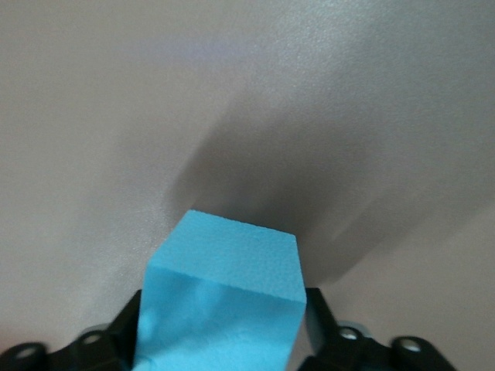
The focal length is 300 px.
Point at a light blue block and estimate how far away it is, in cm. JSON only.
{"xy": [224, 295], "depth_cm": 10.4}
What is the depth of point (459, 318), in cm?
16.4
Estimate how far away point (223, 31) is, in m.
0.137
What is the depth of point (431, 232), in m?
0.152
